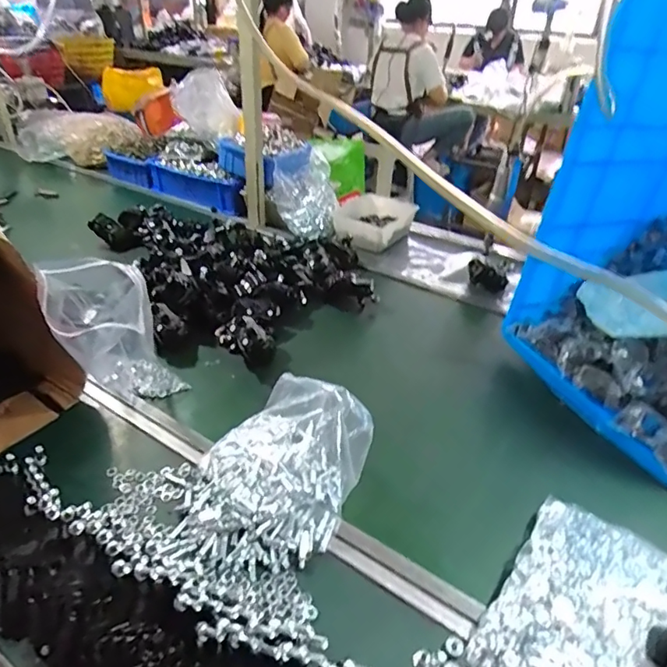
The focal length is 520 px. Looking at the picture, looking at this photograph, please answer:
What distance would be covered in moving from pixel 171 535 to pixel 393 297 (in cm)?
66.0

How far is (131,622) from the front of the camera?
1.539 ft

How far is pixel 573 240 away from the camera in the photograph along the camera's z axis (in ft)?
2.779

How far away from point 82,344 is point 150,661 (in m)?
0.372

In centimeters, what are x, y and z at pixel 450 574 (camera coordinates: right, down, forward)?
(13.7, 28.2, 60.3)

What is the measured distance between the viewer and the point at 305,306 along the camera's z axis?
3.454 ft

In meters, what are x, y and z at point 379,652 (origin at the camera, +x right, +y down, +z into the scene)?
(0.045, 0.308, 0.497)

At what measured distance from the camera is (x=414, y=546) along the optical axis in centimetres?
62.6

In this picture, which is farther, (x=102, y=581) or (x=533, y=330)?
(x=533, y=330)

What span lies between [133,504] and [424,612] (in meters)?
0.357

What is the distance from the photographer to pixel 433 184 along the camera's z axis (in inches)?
16.17

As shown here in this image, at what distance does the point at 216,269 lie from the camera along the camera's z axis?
1.036 metres

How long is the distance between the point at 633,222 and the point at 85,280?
86.8 centimetres

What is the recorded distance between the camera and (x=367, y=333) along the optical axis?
98.1cm

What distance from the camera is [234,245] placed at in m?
1.161

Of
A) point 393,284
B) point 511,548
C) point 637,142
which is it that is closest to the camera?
point 511,548

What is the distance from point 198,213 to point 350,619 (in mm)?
1013

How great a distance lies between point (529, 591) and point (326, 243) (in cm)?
80.1

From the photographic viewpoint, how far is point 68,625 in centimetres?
47.8

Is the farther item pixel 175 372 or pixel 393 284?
pixel 393 284

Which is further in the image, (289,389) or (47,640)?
(289,389)

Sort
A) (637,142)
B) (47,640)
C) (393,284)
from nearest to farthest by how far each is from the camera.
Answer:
(47,640) < (637,142) < (393,284)

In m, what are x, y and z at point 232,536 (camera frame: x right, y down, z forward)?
(-0.114, 0.229, 0.581)
